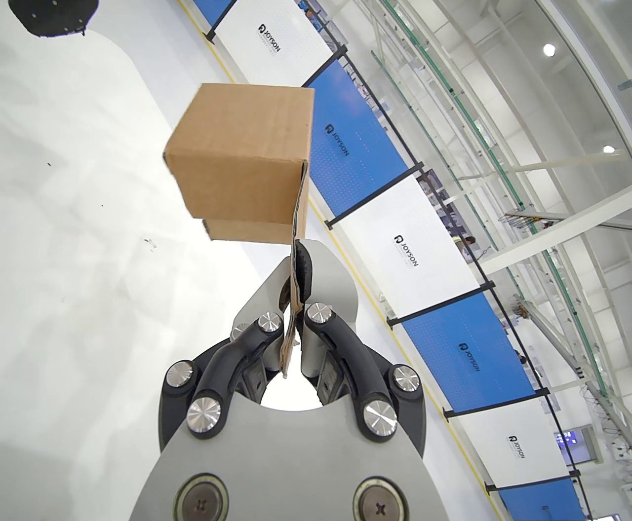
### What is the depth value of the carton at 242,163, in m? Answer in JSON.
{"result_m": 0.12}

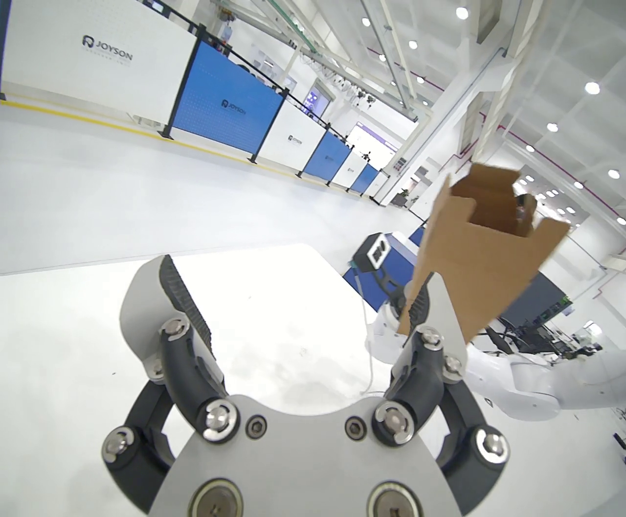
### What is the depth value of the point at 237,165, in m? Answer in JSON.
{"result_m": 3.33}

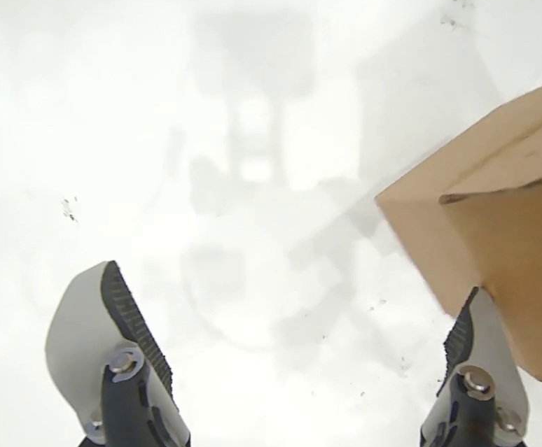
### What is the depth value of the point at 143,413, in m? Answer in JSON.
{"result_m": 0.07}

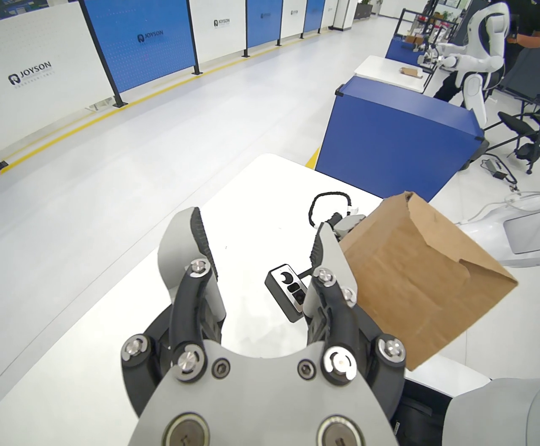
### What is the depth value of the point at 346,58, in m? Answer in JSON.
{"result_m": 4.11}

